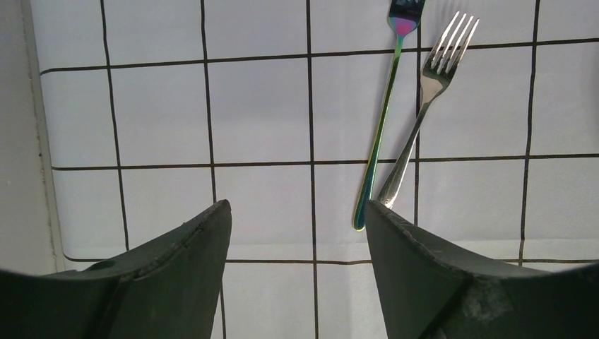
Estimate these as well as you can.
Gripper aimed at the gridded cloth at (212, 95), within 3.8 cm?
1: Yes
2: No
2

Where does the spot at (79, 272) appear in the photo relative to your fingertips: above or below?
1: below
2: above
1

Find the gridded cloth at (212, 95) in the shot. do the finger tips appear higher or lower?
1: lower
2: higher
1

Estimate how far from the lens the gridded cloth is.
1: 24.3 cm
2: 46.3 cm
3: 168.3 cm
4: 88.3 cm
1

